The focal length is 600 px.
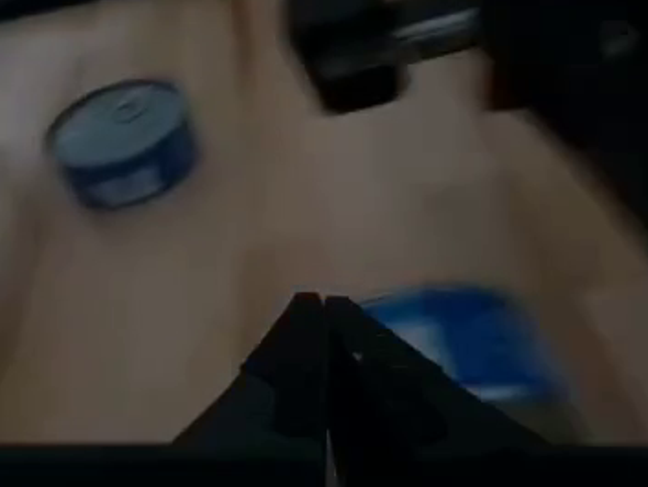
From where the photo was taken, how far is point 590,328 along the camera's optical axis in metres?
0.238

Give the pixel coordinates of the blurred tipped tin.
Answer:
(469,342)

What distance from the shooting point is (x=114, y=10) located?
1.740 feet

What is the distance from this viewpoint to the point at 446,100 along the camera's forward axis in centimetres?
35.5

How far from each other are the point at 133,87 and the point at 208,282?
0.152m

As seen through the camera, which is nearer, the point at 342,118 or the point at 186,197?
the point at 186,197

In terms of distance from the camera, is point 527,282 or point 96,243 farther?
point 96,243

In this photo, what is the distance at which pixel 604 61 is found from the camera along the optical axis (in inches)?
6.19

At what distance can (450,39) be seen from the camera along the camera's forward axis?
18.4cm

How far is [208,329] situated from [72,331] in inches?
2.64

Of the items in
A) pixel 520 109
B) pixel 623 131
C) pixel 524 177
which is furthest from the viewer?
pixel 524 177

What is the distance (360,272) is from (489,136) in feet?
0.376

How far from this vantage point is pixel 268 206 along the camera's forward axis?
312mm

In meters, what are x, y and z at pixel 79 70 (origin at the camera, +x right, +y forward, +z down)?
(-0.195, 0.455, -0.138)

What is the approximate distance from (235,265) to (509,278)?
0.124 m

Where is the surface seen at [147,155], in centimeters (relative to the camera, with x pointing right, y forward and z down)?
(-9.5, 31.2, -4.8)

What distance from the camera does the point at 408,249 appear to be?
0.916 feet

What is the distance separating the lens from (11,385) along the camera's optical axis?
255 millimetres

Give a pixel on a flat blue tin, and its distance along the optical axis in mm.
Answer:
(123, 142), 317 mm
